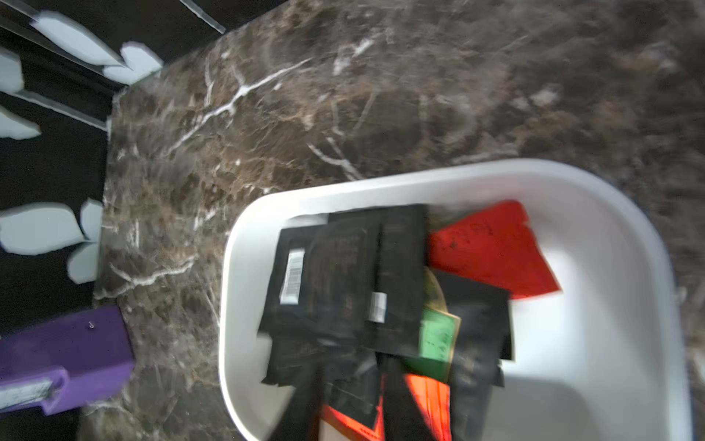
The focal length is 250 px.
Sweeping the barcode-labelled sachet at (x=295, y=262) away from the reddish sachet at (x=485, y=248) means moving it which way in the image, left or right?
Left
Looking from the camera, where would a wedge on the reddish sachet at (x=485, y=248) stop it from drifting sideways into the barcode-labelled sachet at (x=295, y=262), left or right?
Left
